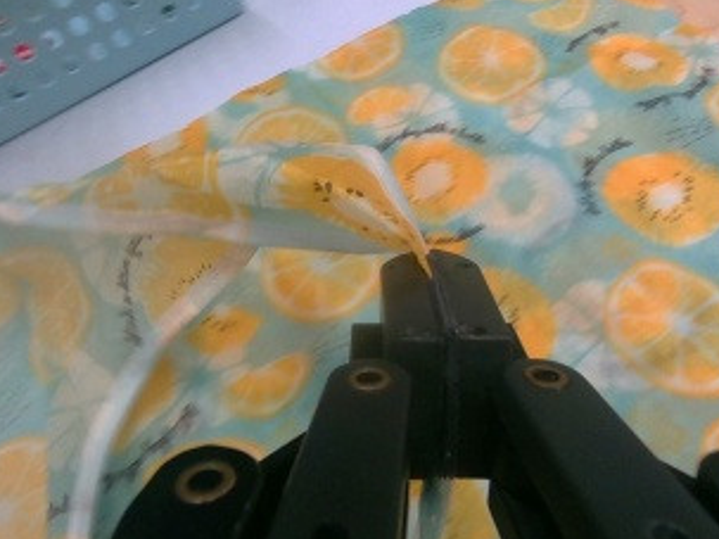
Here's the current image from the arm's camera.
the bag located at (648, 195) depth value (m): 0.203
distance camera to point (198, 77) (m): 0.285
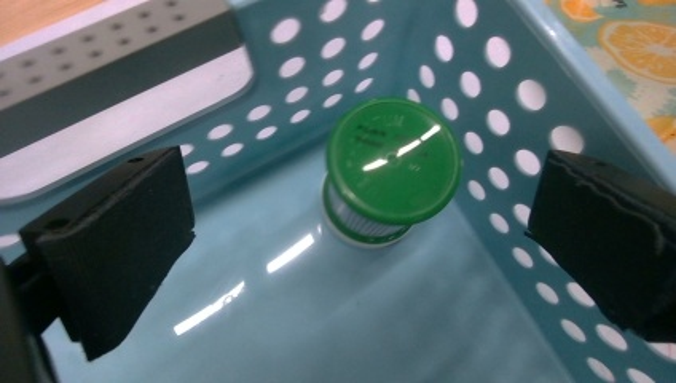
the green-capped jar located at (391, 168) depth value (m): 0.099
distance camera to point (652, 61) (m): 0.161
